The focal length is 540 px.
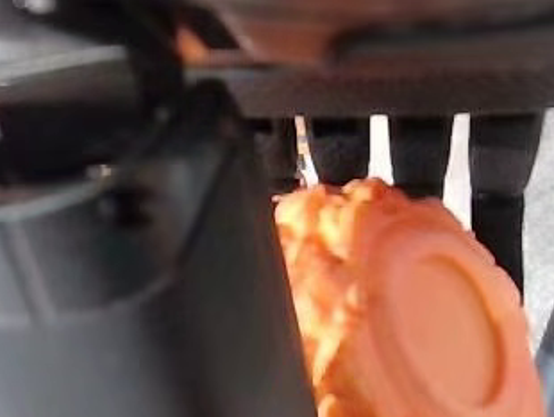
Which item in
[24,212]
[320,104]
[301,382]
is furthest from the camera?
[320,104]

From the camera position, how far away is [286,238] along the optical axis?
4.60 inches

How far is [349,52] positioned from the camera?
2.34 inches

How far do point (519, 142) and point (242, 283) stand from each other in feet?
0.285

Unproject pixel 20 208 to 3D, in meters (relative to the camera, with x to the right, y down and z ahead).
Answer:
(-0.021, 0.000, 0.049)

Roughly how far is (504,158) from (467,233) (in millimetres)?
20

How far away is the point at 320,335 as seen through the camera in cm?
10.2

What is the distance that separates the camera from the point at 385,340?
102 millimetres

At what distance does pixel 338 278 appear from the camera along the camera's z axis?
106 millimetres

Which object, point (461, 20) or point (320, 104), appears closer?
point (461, 20)

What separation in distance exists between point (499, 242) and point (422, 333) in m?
0.041

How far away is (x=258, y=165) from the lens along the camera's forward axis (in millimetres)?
65

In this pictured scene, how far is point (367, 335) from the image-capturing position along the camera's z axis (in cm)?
10.1

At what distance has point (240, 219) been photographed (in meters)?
0.059

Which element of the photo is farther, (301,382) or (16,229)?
(301,382)

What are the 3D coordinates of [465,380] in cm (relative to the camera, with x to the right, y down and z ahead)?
(4.0, 3.7, 10.9)

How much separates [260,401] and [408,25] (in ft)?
0.143

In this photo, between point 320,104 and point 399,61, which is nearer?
point 399,61

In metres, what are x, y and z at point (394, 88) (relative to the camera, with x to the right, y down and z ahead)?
(0.018, -0.019, 0.086)

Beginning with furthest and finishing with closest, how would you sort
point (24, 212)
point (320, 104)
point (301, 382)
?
point (320, 104) → point (301, 382) → point (24, 212)

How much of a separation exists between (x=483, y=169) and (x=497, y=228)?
1.7 centimetres

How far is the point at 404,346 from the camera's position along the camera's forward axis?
103 mm
